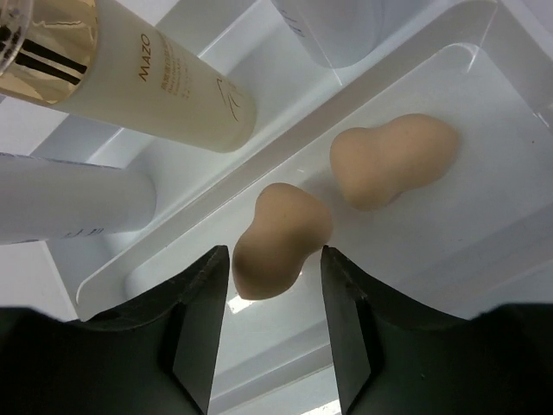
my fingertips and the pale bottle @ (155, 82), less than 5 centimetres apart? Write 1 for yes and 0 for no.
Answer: 0
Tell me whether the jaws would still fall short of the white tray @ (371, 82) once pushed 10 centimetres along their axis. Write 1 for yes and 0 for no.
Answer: 0
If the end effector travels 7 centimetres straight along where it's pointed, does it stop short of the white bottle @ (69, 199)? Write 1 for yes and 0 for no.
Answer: 0
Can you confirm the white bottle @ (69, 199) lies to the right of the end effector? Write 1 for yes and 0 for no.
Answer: 0
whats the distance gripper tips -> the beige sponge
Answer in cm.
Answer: Roughly 1.4 centimetres
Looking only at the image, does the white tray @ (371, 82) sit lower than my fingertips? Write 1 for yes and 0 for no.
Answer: 0
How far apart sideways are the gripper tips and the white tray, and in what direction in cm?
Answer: Right by 4.6 centimetres
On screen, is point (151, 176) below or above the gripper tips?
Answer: Above
